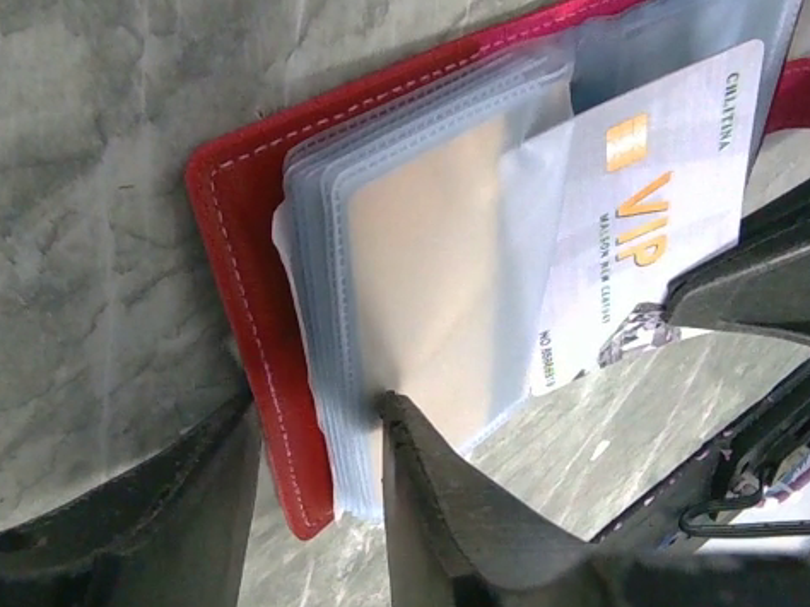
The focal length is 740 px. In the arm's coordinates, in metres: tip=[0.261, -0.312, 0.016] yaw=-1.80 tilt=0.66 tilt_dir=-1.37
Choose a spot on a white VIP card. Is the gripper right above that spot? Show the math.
White VIP card: pixel (648, 195)
Spot straight below the gripper: (314, 405)
Error right in the picture ≈ 0.080 m
Error up in the picture ≈ 0.029 m
Picture right, in the arm's axes = (cos(yaw), sin(yaw)) = (cos(-1.80), sin(-1.80)) = (-0.227, -0.974)
Picture up, in the arm's axes = (-sin(yaw), cos(yaw)) = (0.974, -0.227)
Move = error right · picture right + error up · picture up = 0.080 · (-0.227, -0.974) + 0.029 · (0.974, -0.227) = (0.010, -0.085) m
Goal = tip + move = (0.261, -0.312) + (0.010, -0.085) = (0.271, -0.397) m
Length of the move = √(0.010² + (-0.085)²) = 0.086 m
Lined up (within 0.02 m)? 0.086 ≥ 0.02, so no
